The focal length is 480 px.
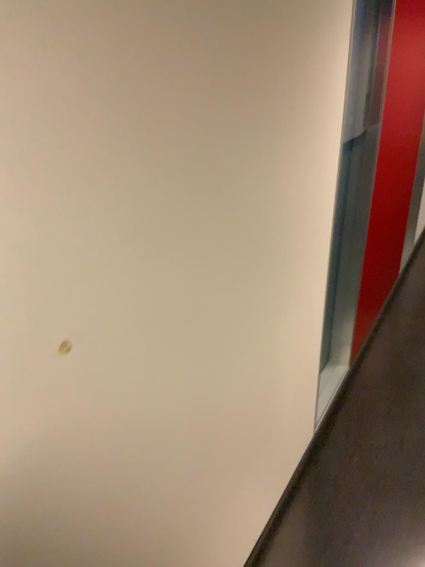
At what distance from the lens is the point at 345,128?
1.61 meters

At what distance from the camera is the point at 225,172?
30.3 inches

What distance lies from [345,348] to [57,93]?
1787 millimetres

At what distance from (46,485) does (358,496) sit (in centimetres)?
134

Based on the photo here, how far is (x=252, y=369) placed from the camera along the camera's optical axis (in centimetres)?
106

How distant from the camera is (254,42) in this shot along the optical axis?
762 mm

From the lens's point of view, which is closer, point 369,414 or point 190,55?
point 190,55

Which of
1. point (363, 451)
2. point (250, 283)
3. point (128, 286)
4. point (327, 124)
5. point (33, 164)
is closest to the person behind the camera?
point (33, 164)

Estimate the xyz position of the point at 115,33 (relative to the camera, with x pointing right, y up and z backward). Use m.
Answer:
(-0.10, 0.26, -0.50)

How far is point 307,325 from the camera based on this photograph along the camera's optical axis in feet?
4.58

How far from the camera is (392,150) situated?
200 centimetres

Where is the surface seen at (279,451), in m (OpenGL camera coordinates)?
(0.19, -0.50, -1.38)

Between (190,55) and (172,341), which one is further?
(172,341)

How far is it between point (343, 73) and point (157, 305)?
33.2 inches

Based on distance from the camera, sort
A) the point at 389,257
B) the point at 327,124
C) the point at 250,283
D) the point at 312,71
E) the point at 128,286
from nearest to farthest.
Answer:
the point at 128,286 < the point at 250,283 < the point at 312,71 < the point at 327,124 < the point at 389,257

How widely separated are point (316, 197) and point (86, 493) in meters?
0.88

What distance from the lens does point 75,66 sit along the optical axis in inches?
18.3

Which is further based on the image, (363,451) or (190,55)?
(363,451)

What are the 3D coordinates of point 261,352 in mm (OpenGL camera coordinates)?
(113, -170, -1083)

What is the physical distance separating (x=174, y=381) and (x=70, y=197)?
38 centimetres

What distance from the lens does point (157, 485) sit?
0.78 m

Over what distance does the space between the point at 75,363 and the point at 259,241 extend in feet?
1.62

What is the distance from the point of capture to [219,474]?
1018 mm
